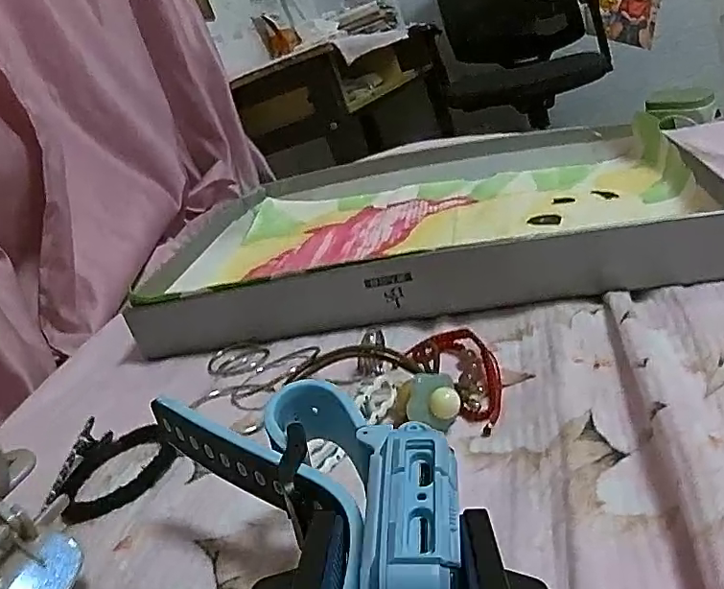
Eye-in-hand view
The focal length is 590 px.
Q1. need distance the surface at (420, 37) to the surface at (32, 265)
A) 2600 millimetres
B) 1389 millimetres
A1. B

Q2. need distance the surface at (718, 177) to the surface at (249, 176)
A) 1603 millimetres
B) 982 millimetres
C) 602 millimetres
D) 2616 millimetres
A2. B

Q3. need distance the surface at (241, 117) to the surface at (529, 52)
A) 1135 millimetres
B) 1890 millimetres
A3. A

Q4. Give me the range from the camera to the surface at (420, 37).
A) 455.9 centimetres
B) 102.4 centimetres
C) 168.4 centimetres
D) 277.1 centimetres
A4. C

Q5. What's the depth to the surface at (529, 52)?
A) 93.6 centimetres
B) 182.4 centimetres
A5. B

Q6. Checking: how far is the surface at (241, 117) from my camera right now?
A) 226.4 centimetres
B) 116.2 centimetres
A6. B

